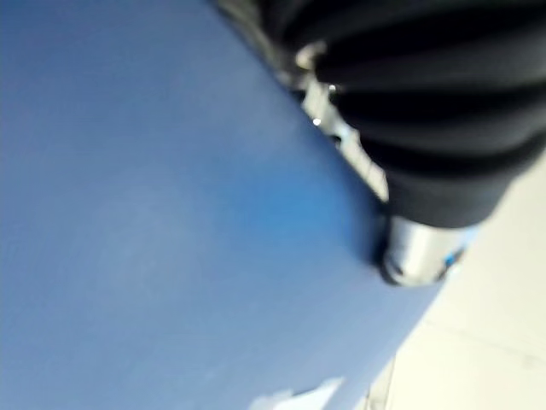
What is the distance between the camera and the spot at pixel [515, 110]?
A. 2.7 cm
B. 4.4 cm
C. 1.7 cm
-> B
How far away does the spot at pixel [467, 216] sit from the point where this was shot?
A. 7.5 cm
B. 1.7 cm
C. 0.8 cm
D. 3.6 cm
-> A
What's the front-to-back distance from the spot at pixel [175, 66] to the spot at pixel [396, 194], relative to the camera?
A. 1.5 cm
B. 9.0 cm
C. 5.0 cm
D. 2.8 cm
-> D
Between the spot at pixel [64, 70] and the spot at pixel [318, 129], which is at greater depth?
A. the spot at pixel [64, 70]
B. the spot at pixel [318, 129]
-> B
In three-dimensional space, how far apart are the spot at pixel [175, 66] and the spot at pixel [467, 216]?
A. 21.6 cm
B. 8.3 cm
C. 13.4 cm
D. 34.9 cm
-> B
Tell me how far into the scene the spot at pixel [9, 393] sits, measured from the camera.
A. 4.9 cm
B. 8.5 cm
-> A
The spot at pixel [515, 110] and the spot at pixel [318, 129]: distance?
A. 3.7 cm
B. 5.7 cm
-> A
